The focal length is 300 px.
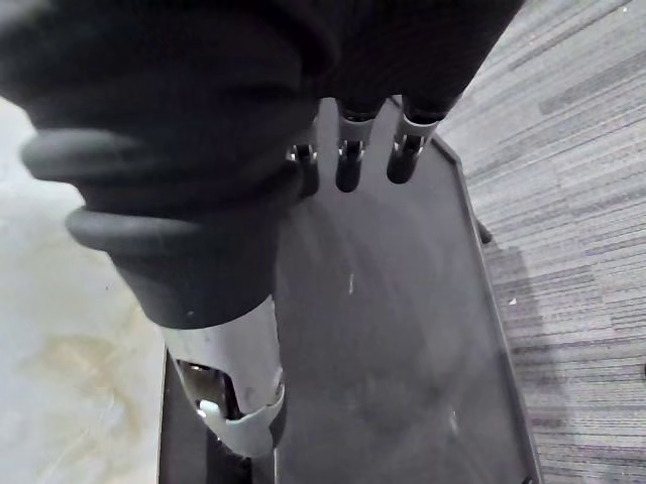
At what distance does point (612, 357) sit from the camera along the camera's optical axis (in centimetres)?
44.4

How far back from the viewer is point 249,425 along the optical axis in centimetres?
7.0

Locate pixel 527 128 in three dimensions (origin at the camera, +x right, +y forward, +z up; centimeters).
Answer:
(41.6, 59.3, 24.4)

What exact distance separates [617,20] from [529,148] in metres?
0.258

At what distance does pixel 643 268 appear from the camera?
43.8 centimetres

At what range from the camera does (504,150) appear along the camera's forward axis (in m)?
0.618

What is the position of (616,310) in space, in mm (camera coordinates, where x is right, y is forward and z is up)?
(455, 452, -86)

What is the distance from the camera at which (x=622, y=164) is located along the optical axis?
47.9 cm

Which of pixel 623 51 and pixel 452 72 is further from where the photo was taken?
pixel 623 51

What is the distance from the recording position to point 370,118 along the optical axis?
0.425 ft

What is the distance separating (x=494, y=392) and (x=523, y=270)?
331mm

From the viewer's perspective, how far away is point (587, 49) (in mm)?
544

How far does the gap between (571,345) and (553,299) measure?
7.5cm

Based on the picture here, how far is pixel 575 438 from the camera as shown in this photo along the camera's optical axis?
0.456 metres

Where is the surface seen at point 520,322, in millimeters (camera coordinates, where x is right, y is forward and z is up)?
(366, 540, -123)

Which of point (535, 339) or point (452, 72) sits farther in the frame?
point (535, 339)

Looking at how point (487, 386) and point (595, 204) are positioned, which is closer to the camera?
point (487, 386)

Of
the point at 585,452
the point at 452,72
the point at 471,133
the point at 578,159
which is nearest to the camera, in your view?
the point at 452,72

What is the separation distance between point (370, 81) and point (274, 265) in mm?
44

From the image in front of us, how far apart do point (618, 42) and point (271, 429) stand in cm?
80.9

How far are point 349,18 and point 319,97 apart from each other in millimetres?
22

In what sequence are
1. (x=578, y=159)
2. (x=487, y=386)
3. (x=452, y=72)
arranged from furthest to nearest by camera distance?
(x=578, y=159)
(x=487, y=386)
(x=452, y=72)

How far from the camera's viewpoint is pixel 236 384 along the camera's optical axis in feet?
0.204
